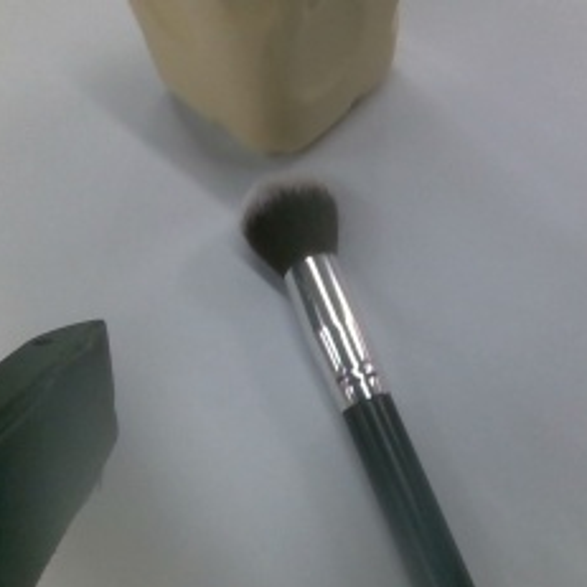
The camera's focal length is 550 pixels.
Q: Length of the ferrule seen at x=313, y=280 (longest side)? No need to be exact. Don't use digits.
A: Five centimetres.
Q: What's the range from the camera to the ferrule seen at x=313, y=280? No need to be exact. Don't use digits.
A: Eighteen centimetres.
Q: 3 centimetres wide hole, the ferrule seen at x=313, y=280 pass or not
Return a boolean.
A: True
